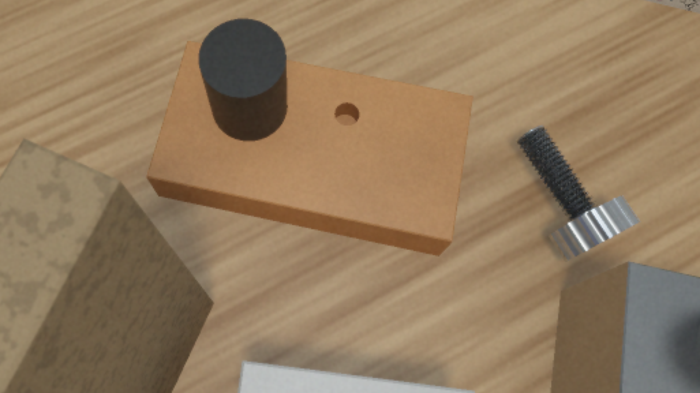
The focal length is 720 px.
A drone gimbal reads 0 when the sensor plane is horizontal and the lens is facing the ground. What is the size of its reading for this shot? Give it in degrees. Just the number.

16

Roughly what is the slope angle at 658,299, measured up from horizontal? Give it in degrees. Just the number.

0

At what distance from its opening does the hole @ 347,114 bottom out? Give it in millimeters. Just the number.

11

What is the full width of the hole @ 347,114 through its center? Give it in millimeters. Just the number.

9

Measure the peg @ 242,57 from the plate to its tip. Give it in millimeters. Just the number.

39

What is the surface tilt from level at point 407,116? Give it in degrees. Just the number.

0

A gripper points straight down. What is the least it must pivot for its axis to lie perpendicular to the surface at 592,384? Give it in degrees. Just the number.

90

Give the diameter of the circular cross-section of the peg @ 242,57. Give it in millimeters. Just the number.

28

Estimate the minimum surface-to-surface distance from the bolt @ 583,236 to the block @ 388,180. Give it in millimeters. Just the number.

20

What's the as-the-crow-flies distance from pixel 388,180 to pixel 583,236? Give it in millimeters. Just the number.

68

